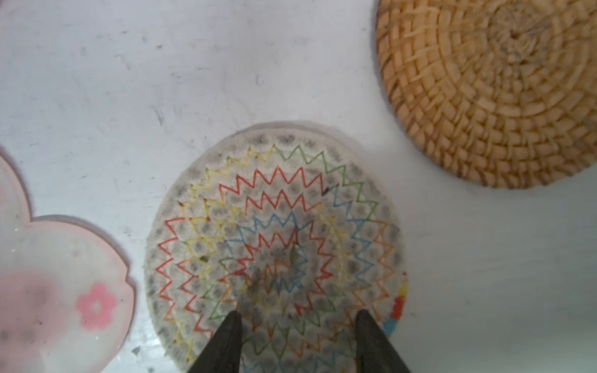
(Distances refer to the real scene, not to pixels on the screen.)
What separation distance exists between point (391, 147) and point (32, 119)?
0.150 meters

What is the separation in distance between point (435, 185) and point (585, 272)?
6.9 centimetres

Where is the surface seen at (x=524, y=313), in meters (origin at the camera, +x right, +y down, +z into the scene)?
(0.092, 0.049, 0.100)

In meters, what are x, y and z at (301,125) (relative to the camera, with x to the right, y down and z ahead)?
(0.001, -0.023, 0.100)

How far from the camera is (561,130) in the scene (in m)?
0.092

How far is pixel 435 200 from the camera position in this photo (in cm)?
10.0

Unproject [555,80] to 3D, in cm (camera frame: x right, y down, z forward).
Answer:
(9.8, -3.8, 9.3)

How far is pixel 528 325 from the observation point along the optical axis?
0.329ft

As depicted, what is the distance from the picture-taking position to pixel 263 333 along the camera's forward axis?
96mm

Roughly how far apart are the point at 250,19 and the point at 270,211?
0.242 ft

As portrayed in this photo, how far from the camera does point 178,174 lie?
0.334ft

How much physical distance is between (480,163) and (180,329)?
133 mm

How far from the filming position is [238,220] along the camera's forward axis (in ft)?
0.311

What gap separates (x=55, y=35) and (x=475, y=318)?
20.6 cm

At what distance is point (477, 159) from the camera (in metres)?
0.094

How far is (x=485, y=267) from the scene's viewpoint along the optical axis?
100 mm

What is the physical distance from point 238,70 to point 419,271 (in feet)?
0.351

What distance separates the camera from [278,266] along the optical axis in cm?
9.5
